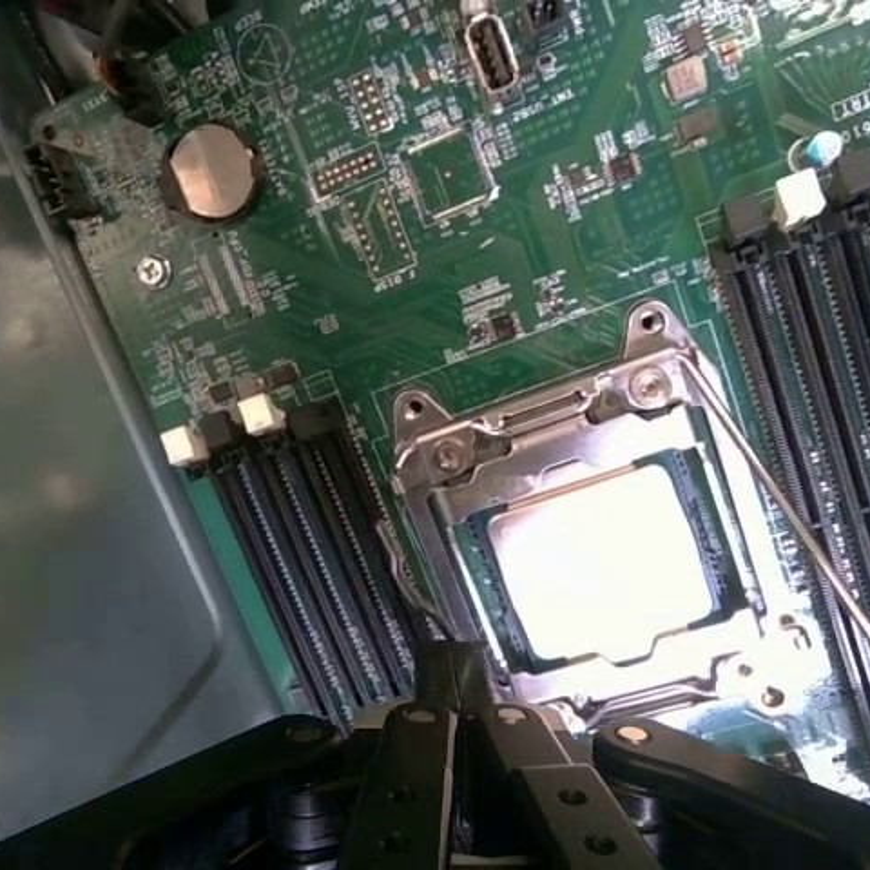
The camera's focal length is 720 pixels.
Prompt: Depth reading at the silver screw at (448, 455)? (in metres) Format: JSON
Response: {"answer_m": 0.166}

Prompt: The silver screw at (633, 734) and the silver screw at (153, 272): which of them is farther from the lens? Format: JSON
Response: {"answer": "silver screw at (153, 272)"}

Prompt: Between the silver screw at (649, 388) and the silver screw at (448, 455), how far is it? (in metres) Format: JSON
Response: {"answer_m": 0.047}

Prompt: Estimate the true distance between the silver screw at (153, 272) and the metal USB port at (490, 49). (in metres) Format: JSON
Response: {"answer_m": 0.092}

